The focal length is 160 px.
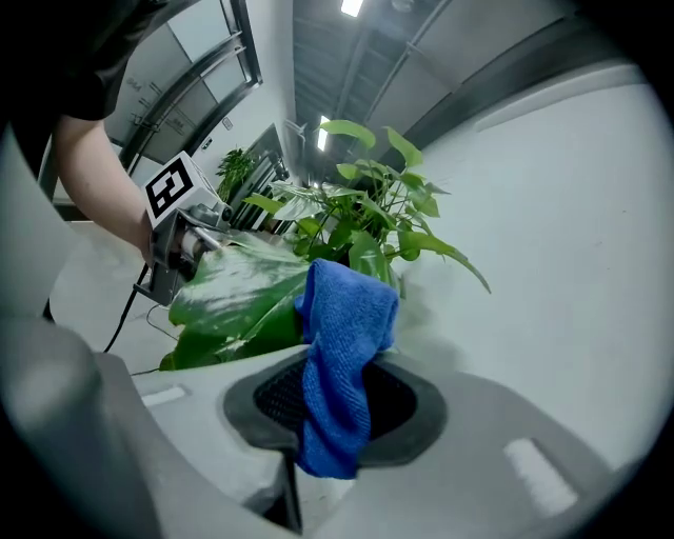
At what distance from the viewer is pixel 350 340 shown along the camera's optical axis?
77 mm

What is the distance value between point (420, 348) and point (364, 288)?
1.568ft

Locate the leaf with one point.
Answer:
(237, 296)

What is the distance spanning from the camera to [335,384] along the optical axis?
0.219ft

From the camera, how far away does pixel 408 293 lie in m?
0.637

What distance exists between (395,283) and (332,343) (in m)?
0.243

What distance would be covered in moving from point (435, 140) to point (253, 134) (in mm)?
3127

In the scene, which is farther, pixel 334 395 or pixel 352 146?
pixel 352 146

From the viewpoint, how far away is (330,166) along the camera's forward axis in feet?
12.454

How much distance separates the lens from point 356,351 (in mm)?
74

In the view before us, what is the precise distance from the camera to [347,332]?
0.259 feet

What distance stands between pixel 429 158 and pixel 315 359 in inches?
82.85

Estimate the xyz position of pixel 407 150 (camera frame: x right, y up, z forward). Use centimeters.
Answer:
(16.0, 28.3, 30.4)

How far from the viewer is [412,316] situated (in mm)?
540

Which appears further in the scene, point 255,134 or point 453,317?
point 255,134

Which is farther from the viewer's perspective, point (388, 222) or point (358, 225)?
point (358, 225)

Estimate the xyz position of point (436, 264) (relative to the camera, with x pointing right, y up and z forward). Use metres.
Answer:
(0.395, 0.023, 0.584)

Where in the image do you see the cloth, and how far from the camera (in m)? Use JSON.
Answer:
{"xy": [342, 359], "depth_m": 0.072}

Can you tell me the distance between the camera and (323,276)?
102 millimetres
